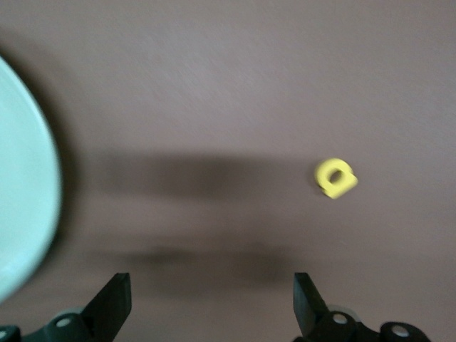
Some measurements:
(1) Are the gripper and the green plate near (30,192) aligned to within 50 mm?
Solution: no
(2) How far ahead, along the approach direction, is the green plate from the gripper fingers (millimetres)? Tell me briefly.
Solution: Approx. 19 mm.
